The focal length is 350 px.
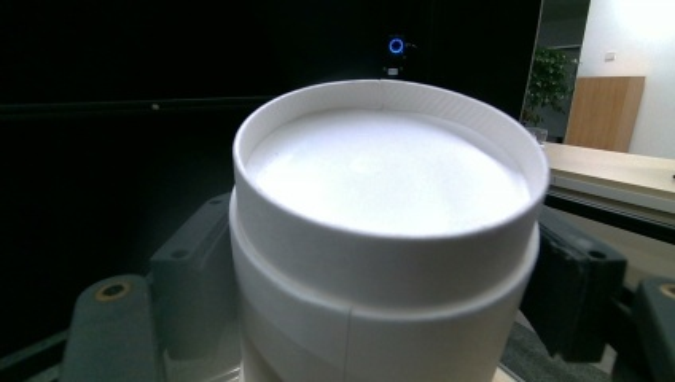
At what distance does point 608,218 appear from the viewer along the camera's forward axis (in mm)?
905

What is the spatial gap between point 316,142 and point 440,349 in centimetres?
5.2

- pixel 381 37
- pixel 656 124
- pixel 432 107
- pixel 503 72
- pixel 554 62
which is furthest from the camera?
pixel 554 62

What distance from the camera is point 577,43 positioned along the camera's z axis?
12.786 feet

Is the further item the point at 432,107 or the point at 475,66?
the point at 475,66

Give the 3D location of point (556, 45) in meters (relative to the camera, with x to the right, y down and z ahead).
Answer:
(2.605, -1.725, 4.075)

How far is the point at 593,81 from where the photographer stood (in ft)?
11.52

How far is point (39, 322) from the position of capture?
40.66 inches

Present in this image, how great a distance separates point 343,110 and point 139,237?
119.7 cm

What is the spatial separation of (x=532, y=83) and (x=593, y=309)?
445.8cm

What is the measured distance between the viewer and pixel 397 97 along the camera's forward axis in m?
0.10

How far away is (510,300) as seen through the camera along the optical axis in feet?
0.21

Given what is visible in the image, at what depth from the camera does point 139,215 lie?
107.7cm

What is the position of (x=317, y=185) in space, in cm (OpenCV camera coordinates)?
(-0.4, -0.1, 7.3)

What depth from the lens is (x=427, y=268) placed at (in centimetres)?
5.5

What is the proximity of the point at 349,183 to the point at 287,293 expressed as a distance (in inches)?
1.02

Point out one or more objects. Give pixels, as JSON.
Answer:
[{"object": "top cup", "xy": [382, 231]}]
